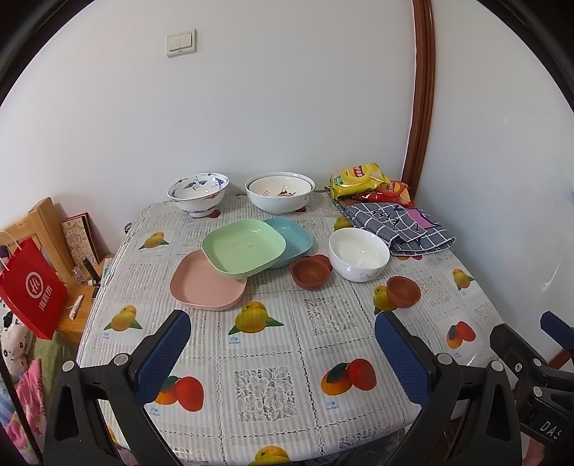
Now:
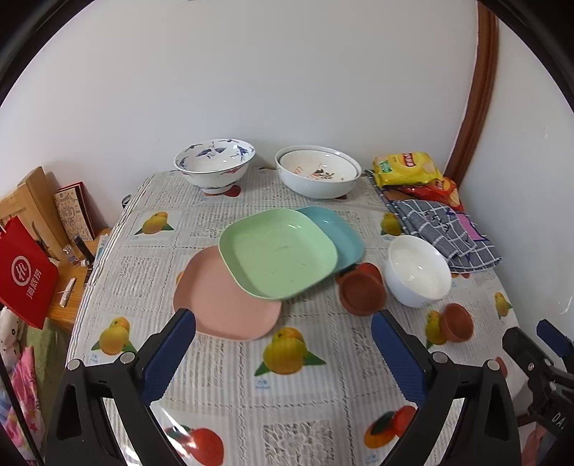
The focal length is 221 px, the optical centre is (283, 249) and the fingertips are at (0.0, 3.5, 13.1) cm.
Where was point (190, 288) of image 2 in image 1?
[182, 279]
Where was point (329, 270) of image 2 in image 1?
[280, 255]
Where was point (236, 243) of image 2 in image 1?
[215, 245]
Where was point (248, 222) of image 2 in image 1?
[223, 230]
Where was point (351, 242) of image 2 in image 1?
[303, 239]
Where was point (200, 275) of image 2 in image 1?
[190, 270]
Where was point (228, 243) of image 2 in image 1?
[209, 245]
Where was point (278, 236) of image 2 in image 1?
[245, 239]
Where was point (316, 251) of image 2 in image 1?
[272, 246]
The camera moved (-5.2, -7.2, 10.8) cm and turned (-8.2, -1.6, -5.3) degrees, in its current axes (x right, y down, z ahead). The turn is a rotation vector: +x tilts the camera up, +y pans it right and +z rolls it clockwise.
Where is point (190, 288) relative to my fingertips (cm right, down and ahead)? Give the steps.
Same point in image 1: (182, 279)
Lens distortion: small
Corrected for the turn = (182, 279) rotated by (8.2, 1.6, 5.3) degrees = (189, 238)
Disparity in y = 238 − 288 = -50 px
Pixels from centre = 238 − 249 = -11 px
Depth = (focal length × move down − pixels from centre × move ahead) ÷ disparity = (221 × (-7.2) − (-11) × 10.8) ÷ (-50) = (-1591.2 − (-118.8)) ÷ (-50) = -1472.4 ÷ (-50) = 29.4 cm
Right of the camera ≈ -13.3 cm
Down from the camera ≈ 5.5 cm
From the fingertips = (right, down, depth) − fingertips = (-13.3, 5.5, 29.4) − (0.0, 3.5, 13.1) = (-13.3, 2.0, 16.3) cm
Between the fingers? no
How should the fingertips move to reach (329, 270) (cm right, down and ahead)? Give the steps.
Same point in image 1: (280, 255)
Lens distortion: small
Corrected for the turn = (280, 255) rotated by (8.2, 1.6, 5.3) degrees = (287, 223)
Disparity in y = 223 − 270 = -47 px
Pixels from centre = 223 − 249 = -26 px
Depth = (focal length × move down − pixels from centre × move ahead) ÷ disparity = (221 × (-7.2) − (-26) × 10.8) ÷ (-47) = (-1591.2 − (-280.8)) ÷ (-47) = -1310.4 ÷ (-47) = 27.9 cm
Right of the camera ≈ 6.0 cm
Down from the camera ≈ 2.7 cm
From the fingertips = (right, down, depth) − fingertips = (6.0, 2.7, 27.9) − (0.0, 3.5, 13.1) = (6.0, -0.8, 14.8) cm
Between the fingers? no
